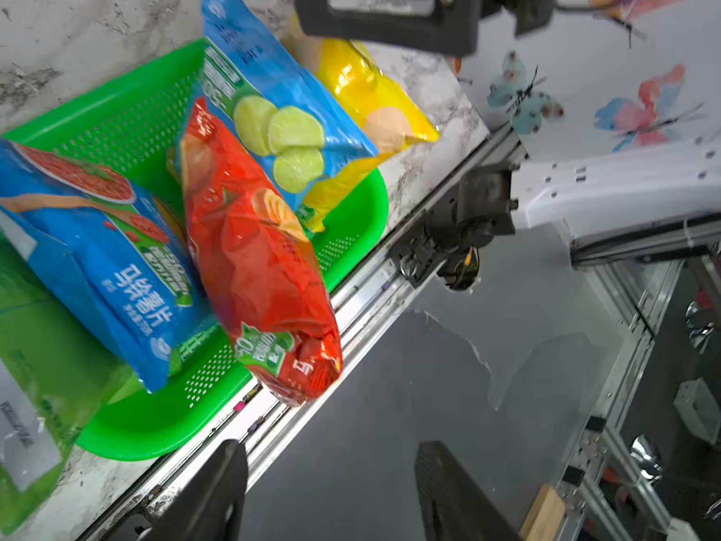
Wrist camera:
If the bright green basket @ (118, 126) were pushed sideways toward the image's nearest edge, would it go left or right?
left
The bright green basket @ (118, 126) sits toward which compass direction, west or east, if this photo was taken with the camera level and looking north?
west
